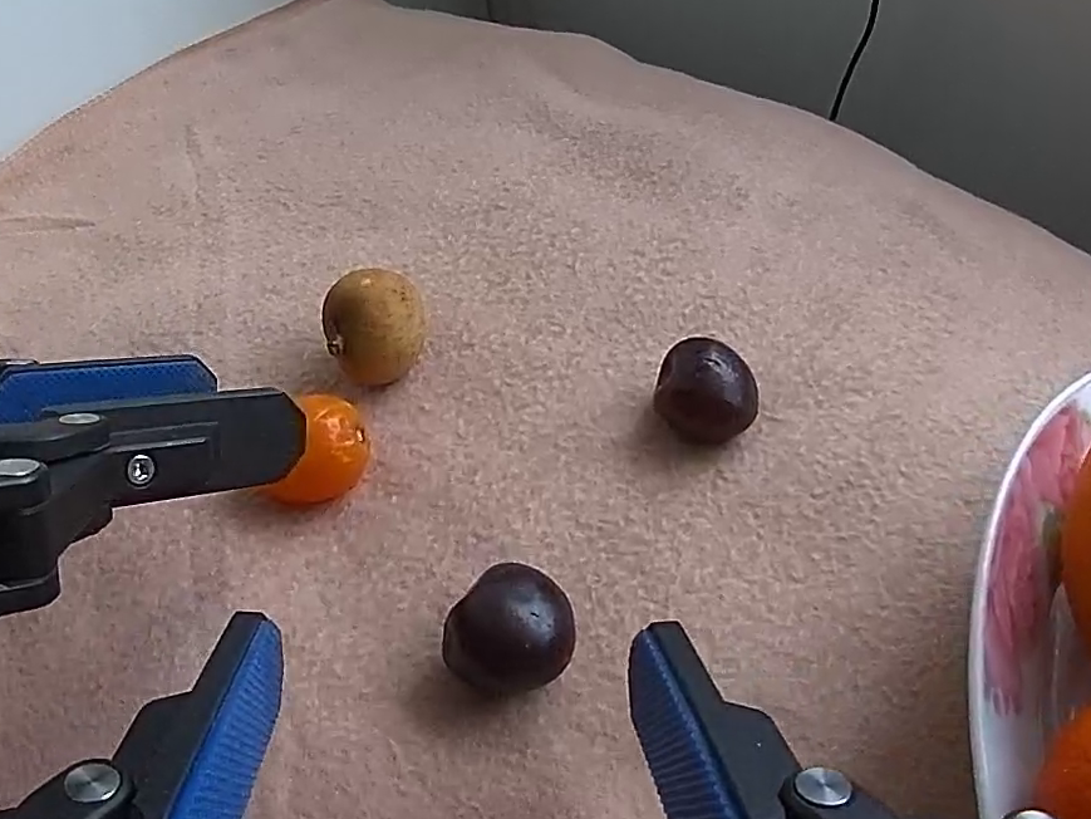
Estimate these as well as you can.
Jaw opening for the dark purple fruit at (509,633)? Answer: 23 millimetres
